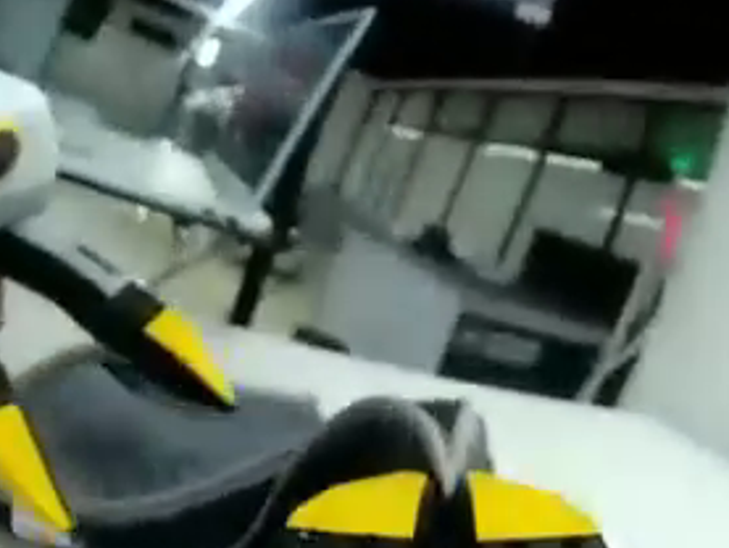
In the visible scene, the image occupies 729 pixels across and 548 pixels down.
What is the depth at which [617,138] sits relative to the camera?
377.8 cm

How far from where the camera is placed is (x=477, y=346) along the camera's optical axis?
7.594 feet

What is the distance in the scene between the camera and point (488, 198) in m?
4.762

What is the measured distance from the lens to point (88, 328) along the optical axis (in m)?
0.232

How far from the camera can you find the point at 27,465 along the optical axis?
0.182m

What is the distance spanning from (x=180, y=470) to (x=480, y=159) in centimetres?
491.1

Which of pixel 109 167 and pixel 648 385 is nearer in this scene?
pixel 109 167

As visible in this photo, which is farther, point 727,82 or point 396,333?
point 727,82

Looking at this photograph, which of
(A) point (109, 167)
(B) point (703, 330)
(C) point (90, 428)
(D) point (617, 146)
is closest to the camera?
(C) point (90, 428)

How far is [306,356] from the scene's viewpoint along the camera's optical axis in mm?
634

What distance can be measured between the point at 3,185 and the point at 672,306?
2.807 meters

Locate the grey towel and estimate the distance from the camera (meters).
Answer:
(196, 472), 0.306 meters

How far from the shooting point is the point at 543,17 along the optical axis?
47.8 centimetres

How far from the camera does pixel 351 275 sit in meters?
2.731

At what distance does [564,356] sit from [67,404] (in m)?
2.514

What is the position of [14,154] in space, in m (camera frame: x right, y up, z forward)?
(-0.149, 0.046, 0.198)

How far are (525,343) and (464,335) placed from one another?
34.3 cm

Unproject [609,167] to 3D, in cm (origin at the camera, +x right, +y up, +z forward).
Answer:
(180.3, 77.1, 379.1)
